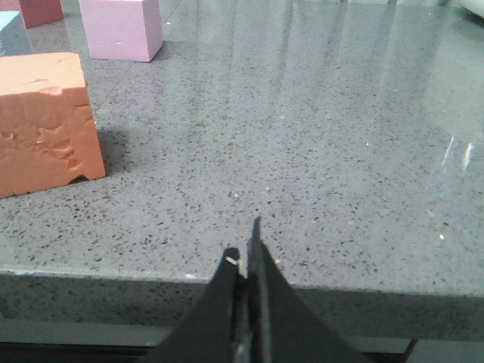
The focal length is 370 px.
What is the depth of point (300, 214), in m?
0.209
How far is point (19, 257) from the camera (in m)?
0.177
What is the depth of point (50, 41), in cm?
43.5
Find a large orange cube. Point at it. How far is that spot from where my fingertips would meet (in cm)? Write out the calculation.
Where the fingertips would meet: pixel (249, 274), depth ≈ 11.7 cm
Large orange cube: pixel (49, 143), depth ≈ 20.4 cm
Forward = object depth − fingertip depth = 20.4 − 11.7 = 8.7 cm
Right of the fingertips ≈ -10.6 cm
Down from the fingertips ≈ -4.8 cm
Straight-line distance = √(forward² + right² + down²) = √(8.7² + (-10.6)² + (-4.8)²) = 14.5 cm
